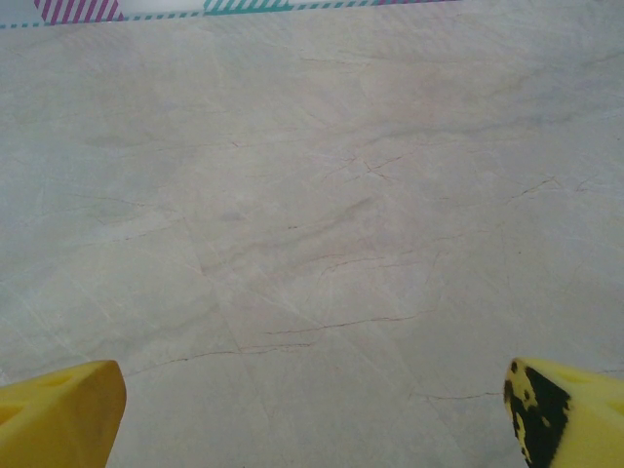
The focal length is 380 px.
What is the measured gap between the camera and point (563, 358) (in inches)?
5.89

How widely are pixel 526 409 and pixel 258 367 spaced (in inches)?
3.92

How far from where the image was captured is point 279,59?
1.002 feet

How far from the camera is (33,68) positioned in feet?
1.068

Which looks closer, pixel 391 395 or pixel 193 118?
pixel 391 395

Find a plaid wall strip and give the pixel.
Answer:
[78, 8]

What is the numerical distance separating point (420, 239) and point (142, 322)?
13.6cm

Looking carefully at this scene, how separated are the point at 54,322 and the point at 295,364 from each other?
11.4cm

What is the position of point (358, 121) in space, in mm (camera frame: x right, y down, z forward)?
(33, -75, 250)

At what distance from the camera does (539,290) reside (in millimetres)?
168

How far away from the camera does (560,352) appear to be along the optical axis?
0.151 metres

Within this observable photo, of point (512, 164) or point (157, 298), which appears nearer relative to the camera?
point (157, 298)

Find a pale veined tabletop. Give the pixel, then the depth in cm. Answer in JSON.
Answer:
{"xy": [312, 195], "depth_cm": 21.2}

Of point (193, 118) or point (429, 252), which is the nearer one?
point (429, 252)

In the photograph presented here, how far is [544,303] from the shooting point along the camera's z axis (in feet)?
0.538

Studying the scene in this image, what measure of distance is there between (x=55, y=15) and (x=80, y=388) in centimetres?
46.6

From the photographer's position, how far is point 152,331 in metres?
0.168

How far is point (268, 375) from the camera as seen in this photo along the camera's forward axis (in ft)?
0.504

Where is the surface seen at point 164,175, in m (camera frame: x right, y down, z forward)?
(-0.086, -0.036, 0.230)
